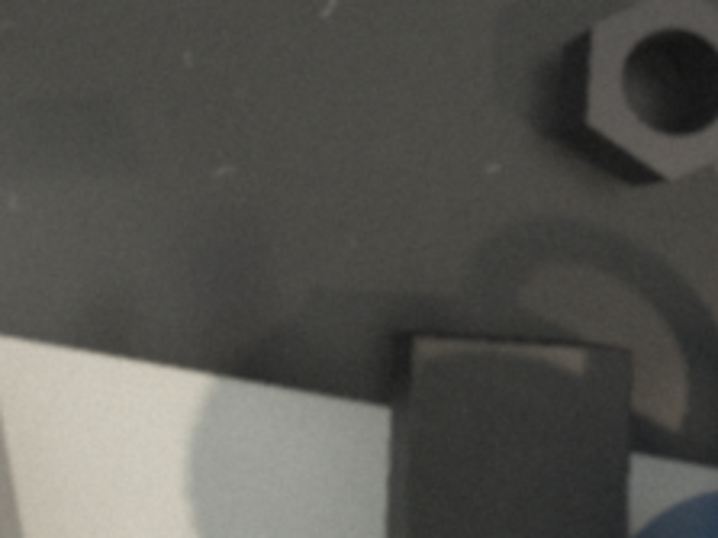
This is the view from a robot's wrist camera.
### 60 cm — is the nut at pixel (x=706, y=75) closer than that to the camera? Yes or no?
yes

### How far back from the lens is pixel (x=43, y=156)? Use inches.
8.9

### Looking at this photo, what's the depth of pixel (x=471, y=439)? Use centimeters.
21.5

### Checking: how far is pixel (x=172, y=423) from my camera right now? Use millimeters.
233

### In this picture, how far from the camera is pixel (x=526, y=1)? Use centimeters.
24.4

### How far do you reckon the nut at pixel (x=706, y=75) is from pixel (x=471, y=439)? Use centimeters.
10.2

